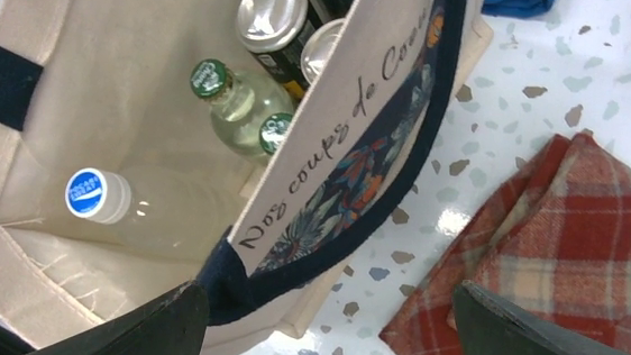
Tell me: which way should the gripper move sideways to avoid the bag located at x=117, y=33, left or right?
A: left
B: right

B: right

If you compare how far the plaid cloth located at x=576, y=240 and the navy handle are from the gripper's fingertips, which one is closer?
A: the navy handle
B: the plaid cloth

A: the navy handle

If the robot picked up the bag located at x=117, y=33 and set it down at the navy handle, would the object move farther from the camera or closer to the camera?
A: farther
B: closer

B: closer

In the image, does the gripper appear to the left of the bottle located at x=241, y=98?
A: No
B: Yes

A: No

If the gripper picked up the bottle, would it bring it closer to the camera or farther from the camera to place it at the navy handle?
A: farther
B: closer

B: closer

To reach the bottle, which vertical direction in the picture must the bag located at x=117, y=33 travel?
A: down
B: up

A: down

